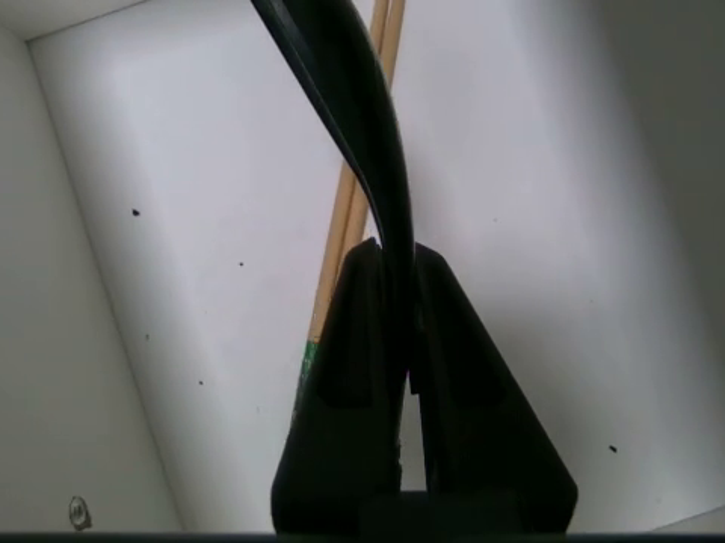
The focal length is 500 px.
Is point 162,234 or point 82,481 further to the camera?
point 162,234

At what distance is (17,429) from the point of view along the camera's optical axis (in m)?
0.140

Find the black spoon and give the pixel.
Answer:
(351, 136)

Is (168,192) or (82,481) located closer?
(82,481)

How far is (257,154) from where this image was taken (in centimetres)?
19.9

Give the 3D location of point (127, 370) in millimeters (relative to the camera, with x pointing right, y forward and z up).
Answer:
(-99, 205, -42)

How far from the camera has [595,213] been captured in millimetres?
184

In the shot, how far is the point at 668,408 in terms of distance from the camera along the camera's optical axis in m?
0.185

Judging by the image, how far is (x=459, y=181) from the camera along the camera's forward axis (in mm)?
189

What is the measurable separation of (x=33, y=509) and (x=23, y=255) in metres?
0.082

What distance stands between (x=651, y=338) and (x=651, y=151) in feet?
0.229

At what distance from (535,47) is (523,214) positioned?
0.207ft

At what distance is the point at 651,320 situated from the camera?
183 mm

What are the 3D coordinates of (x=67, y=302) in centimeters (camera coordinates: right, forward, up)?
(-11.1, 18.2, -1.2)

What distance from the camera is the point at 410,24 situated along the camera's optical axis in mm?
188

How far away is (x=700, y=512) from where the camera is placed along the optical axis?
18.9 centimetres

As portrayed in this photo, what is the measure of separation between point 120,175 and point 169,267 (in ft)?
0.146
